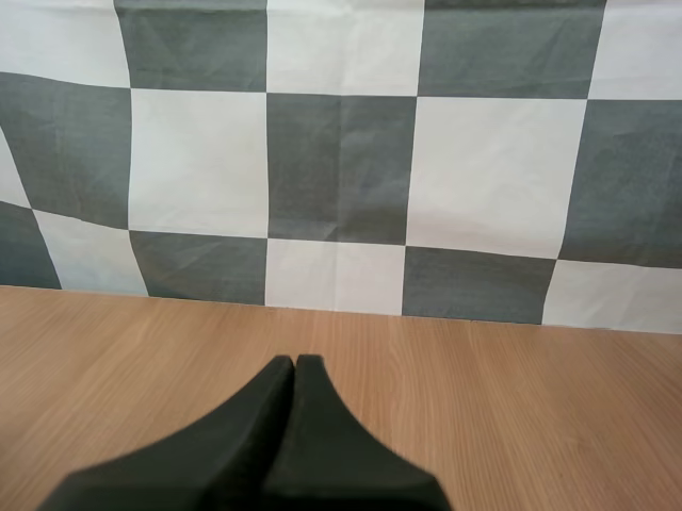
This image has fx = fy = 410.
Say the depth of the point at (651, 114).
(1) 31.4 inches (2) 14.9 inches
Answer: (2)
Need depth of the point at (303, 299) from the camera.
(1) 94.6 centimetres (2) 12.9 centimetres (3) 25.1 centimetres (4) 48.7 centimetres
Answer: (4)
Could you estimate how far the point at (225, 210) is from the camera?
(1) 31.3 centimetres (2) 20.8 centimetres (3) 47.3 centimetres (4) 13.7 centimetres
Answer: (3)
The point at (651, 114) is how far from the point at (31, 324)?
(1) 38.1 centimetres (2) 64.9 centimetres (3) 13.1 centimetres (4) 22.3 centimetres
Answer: (2)
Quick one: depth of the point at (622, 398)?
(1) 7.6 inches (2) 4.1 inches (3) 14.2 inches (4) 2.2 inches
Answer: (3)
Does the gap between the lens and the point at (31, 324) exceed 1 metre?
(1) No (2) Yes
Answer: (1)
